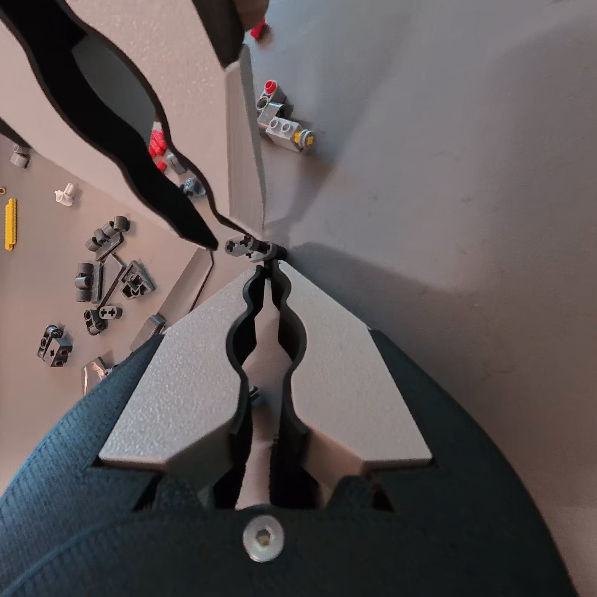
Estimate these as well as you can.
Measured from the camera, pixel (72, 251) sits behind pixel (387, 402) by 14 cm.
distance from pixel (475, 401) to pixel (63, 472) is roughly 12 cm
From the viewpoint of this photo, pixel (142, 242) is 19 cm away.
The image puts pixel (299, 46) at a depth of 17 cm.
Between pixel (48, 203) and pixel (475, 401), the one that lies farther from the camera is pixel (48, 203).
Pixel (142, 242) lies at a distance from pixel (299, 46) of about 13 cm.
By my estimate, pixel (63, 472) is 6 cm from the camera.
